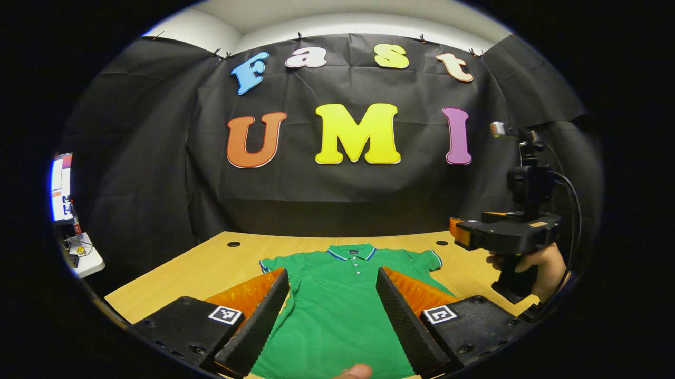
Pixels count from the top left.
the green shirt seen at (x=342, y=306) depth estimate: 10.6 inches
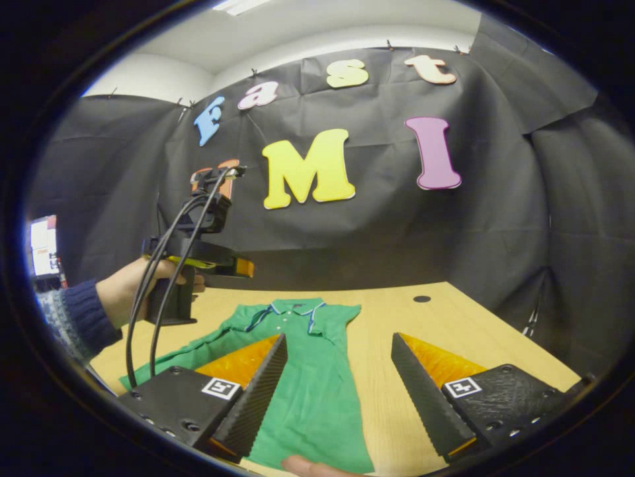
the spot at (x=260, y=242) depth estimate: 30.8 inches
